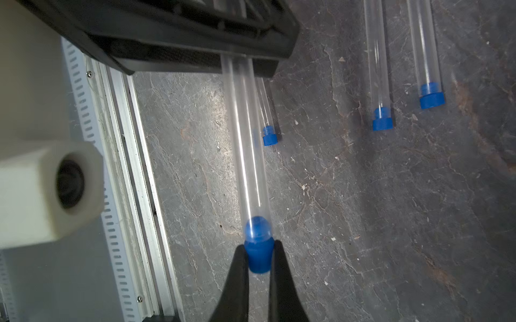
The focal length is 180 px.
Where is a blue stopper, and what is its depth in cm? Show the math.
Position in the image: (260, 253)
Endpoints: (244, 244), (273, 244)
Size in pixels = 273 − 244 = 29 px
Real size ≈ 1.4 cm
Distance from the camera = focal length × real size ÷ size in pixels = 180 × 1.4 ÷ 29 = 8.7 cm
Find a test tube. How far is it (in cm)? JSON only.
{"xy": [430, 58], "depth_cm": 16.8}
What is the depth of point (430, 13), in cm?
16.5
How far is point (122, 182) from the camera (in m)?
0.292
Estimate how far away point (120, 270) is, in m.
0.309
